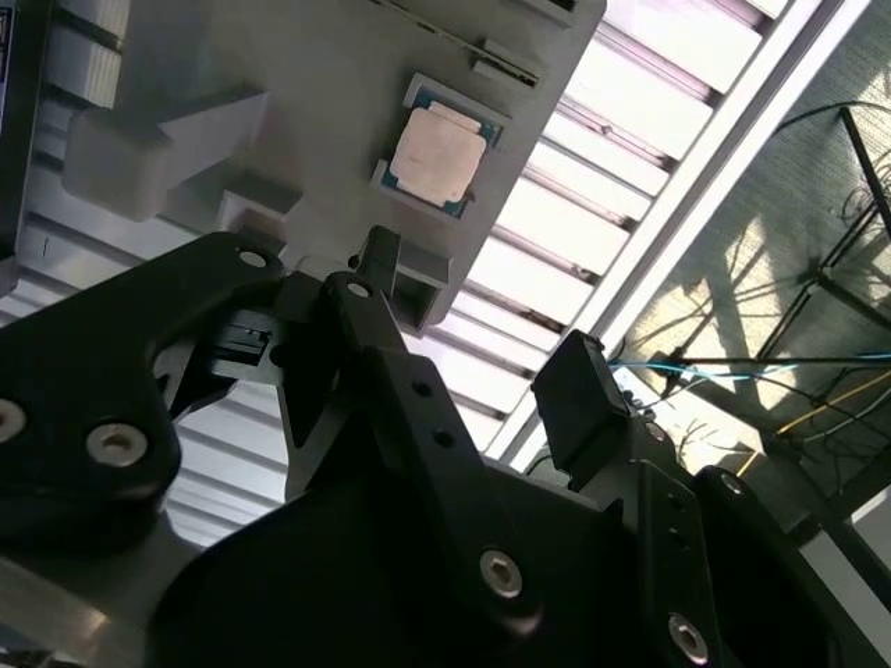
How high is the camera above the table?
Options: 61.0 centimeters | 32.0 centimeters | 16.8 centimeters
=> 32.0 centimeters
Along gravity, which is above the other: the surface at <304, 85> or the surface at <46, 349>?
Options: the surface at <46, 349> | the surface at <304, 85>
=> the surface at <46, 349>
